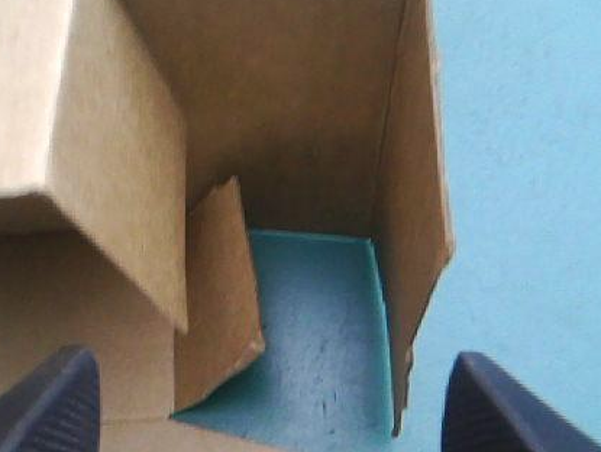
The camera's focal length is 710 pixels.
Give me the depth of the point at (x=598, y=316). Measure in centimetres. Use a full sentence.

Looking through the camera, the point at (x=598, y=316) is about 36.0 cm away.

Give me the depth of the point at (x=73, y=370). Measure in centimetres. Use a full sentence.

Looking through the camera, the point at (x=73, y=370) is about 10.6 cm away.

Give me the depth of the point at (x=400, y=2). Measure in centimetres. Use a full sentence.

Looking through the camera, the point at (x=400, y=2) is about 25.7 cm away.

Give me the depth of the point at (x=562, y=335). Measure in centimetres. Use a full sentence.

Looking through the camera, the point at (x=562, y=335) is about 35.6 cm away.

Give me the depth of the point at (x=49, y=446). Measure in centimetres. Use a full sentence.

Looking through the camera, the point at (x=49, y=446) is about 9.7 cm away.

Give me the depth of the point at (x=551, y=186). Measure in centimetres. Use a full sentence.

Looking through the camera, the point at (x=551, y=186) is about 38.9 cm away.

